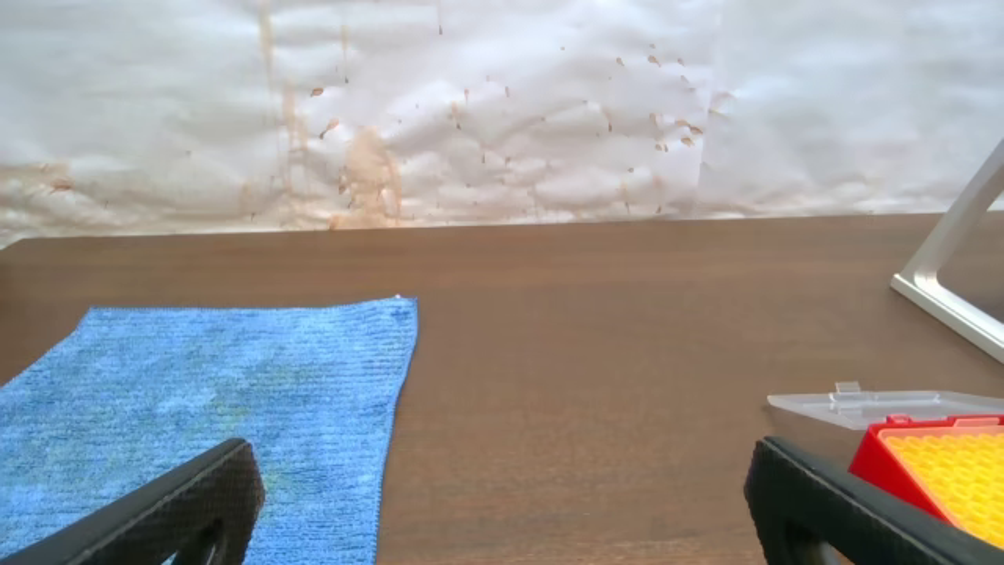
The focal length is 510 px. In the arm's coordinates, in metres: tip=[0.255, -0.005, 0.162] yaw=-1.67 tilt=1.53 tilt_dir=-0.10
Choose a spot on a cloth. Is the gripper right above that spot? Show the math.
Cloth: at (165, 379)
Where the gripper would land: below the picture
Error right in the picture ~ -0.258 m
Error up in the picture ~ 0.210 m
Picture right, in the arm's axes = (cos(yaw), sin(yaw)) = (cos(-1.67), sin(-1.67)) = (-0.099, -0.995)
Picture up, in the arm's axes = (-sin(yaw), cos(yaw)) = (0.995, -0.099)
Move = error right * picture right + error up * picture up = -0.258 * (-0.099, -0.995) + 0.210 * (0.995, -0.099) = (0.234, 0.236) m
Target = tip + move = (0.255, -0.005) + (0.234, 0.236) = (0.489, 0.231) m
Length of the move = sqrt(0.234**2 + 0.236**2) = 0.332 m
Lined up (within 0.02 m)? 0.332 >= 0.02, so no
